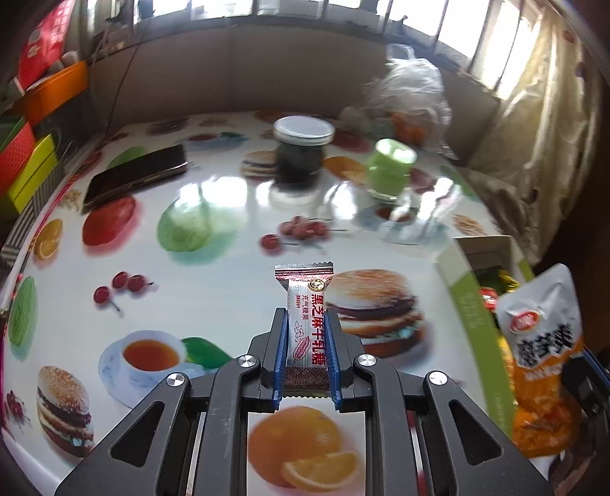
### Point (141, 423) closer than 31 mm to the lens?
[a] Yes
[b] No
b

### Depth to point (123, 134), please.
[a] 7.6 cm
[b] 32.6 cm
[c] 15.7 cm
b

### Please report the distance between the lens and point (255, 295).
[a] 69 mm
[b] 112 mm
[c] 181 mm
c

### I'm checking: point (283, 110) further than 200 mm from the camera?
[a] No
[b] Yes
b

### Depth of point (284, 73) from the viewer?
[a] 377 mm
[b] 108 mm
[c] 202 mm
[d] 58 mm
a

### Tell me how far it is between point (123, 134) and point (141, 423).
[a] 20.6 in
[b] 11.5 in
a

